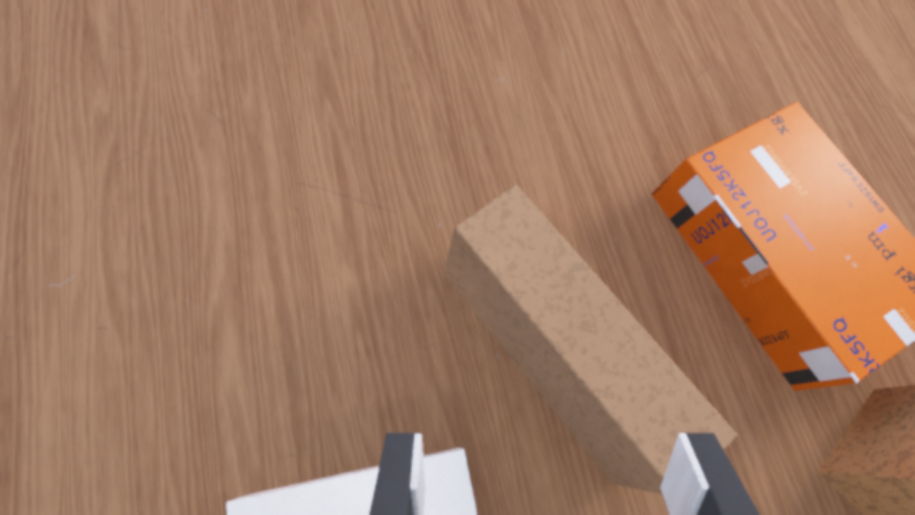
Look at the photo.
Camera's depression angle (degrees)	70°
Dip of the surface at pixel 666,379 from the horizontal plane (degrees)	0°
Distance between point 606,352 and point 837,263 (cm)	15.7 centimetres
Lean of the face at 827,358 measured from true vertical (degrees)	1°
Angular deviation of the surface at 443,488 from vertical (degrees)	90°
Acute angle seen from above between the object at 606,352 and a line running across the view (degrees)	51°
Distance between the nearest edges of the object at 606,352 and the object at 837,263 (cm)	8.6 centimetres
